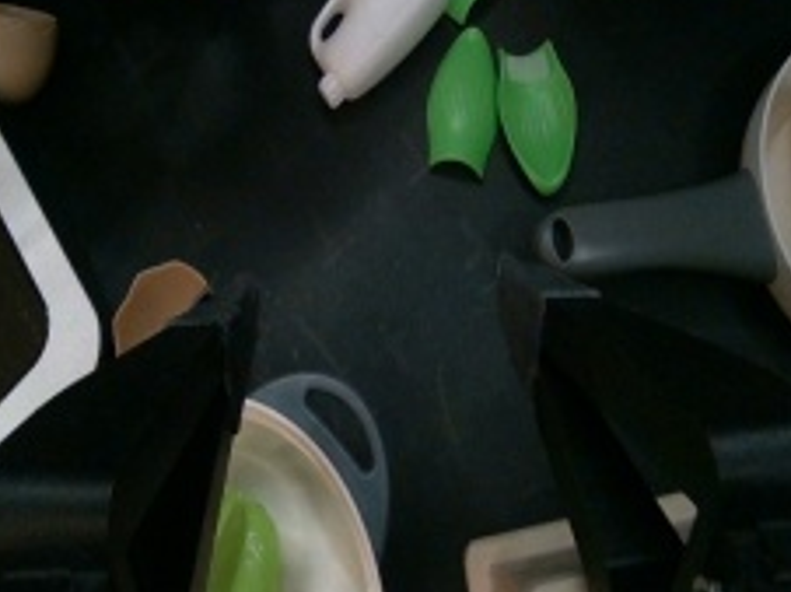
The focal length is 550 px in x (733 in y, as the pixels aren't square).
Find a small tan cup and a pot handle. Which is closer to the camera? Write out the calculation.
Small tan cup: at (8, 50), depth ≈ 25.0 cm
Pot handle: at (722, 225), depth ≈ 20.8 cm
Comparison: 20.8 < 25.0
Closer: pot handle
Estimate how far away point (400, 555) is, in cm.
21.0
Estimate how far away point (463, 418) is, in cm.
22.2
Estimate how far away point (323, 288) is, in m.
0.240
